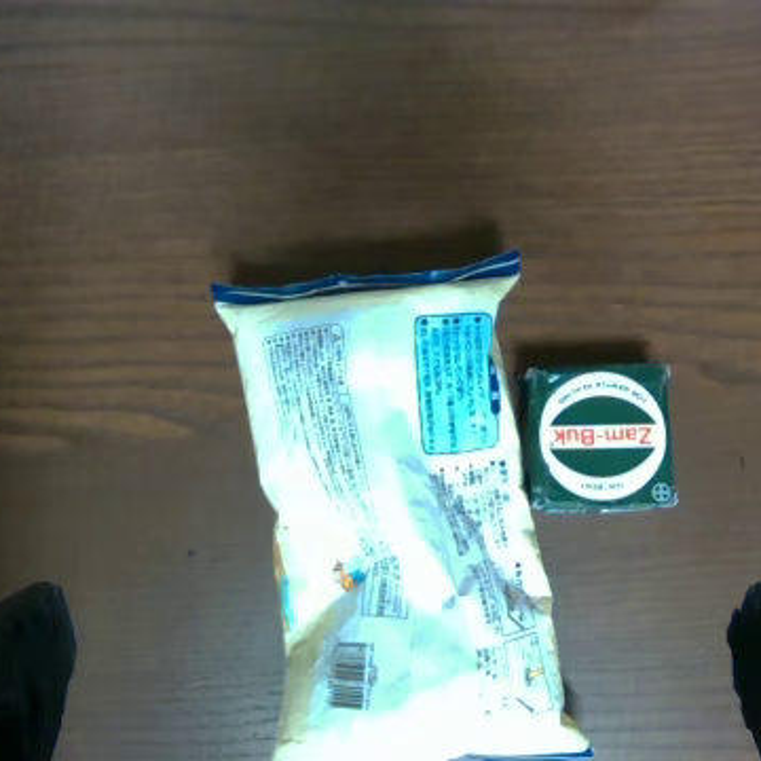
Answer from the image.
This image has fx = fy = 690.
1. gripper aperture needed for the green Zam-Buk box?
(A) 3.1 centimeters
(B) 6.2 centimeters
B
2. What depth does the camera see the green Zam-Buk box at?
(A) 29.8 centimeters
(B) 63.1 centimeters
A
